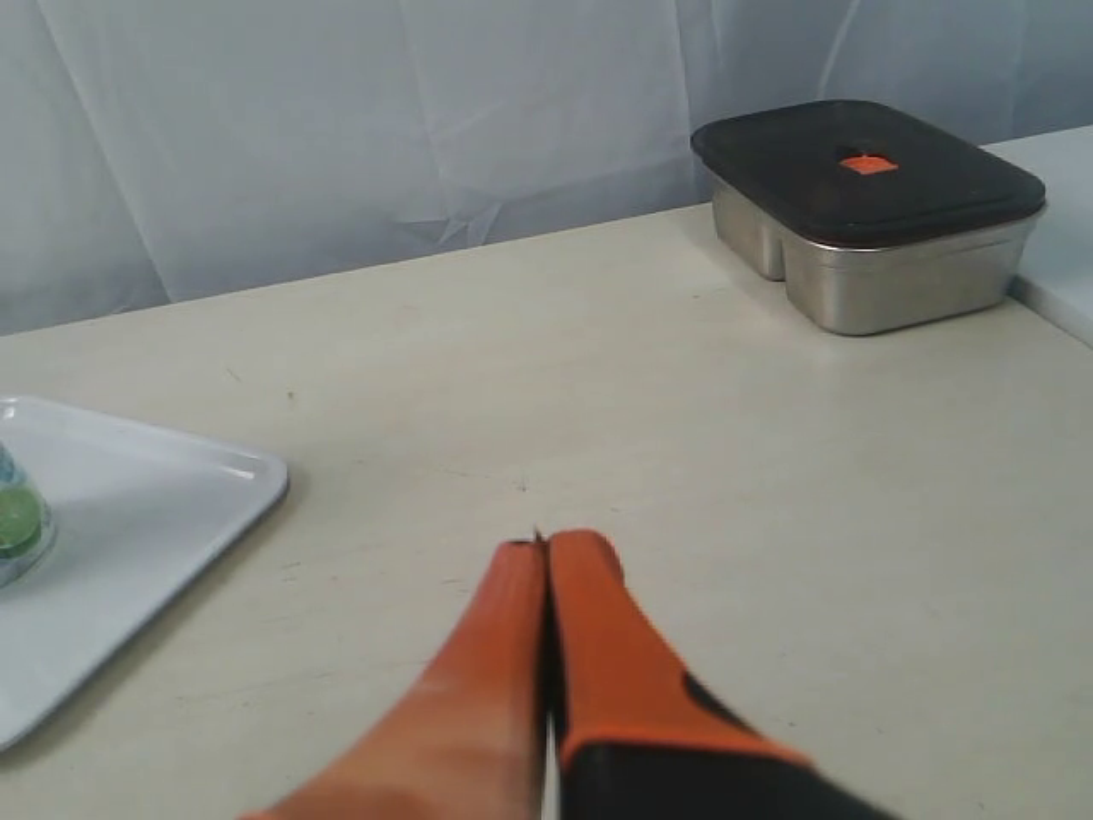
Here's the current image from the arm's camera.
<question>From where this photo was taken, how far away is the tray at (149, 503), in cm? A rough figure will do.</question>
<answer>45 centimeters</answer>
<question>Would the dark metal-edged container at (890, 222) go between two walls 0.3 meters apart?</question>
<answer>Yes</answer>
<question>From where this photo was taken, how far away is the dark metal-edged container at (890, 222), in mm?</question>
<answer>470 millimeters</answer>
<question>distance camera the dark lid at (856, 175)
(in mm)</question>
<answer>526 millimeters</answer>
